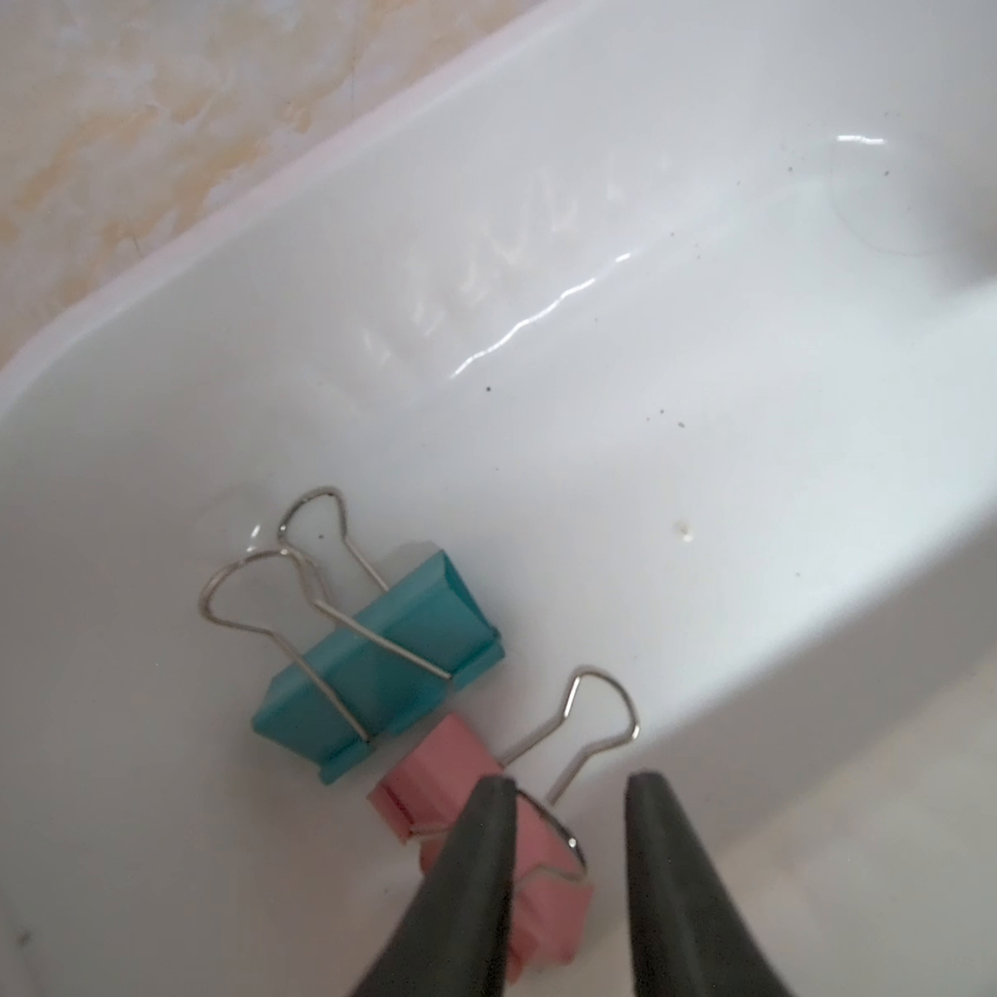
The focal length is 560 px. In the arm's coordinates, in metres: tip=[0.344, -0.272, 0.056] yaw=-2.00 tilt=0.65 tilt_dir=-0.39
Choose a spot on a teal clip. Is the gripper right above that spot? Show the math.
Teal clip: pixel (387, 665)
Going straight down, the gripper lands at: (568, 746)
Error right in the image ≈ -0.043 m
Error up in the image ≈ 0.019 m
Image right, in the arm's axes = (cos(yaw), sin(yaw)) = (cos(-2.00), sin(-2.00)) = (-0.416, -0.909)
Image up, in the arm's axes = (-sin(yaw), cos(yaw)) = (0.909, -0.416)
Move = error right × image right + error up × image up = -0.043 × (-0.416, -0.909) + 0.019 × (0.909, -0.416) = (0.035, 0.031) m
Target = tip + move = (0.344, -0.272) + (0.035, 0.031) = (0.379, -0.241) m
Distance to move = √(0.035² + 0.031²) = 0.047 m
Lined up (within 0.02 m)? 0.047 ≥ 0.02, so no
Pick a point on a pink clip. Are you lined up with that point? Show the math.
Pink clip: pixel (439, 777)
Going straight down, the gripper lands at: (568, 746)
Error right in the image ≈ -0.029 m
Error up in the image ≈ -0.004 m
Image right, in the arm's axes = (cos(yaw), sin(yaw)) = (cos(-2.00), sin(-2.00)) = (-0.416, -0.909)
Image up, in the arm's axes = (-sin(yaw), cos(yaw)) = (0.909, -0.416)
Move = error right × image right + error up × image up = -0.029 × (-0.416, -0.909) + (-0.004) × (0.909, -0.416) = (0.008, 0.028) m
Target = tip + move = (0.344, -0.272) + (0.008, 0.028) = (0.352, -0.244) m
Distance to move = √(0.008² + 0.028²) = 0.029 m
Lined up (within 0.02 m)? 0.029 ≥ 0.02, so no
